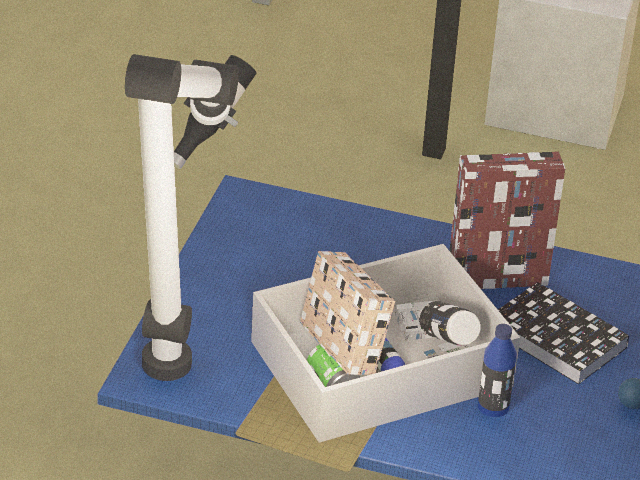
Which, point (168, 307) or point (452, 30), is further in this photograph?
point (452, 30)

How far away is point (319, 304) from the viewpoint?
12.462 feet

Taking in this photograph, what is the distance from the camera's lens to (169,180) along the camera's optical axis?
349.1 centimetres

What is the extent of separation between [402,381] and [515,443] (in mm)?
235

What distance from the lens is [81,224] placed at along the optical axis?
5.245m

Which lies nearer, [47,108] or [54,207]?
[54,207]

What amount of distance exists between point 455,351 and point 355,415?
0.216 m

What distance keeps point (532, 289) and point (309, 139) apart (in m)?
1.664

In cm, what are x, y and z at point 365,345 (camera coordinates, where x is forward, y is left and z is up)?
(368.5, -8.1, -18.8)

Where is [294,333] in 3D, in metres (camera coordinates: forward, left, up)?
(3.936, 0.048, -0.178)

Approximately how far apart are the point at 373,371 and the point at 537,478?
13.69 inches

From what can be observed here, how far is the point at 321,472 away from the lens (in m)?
4.575

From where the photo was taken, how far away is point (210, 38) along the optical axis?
5973 mm

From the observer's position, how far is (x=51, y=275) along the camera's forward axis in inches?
199.84

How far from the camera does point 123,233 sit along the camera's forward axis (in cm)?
522.4

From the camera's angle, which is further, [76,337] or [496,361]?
[76,337]

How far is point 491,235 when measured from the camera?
399.7cm
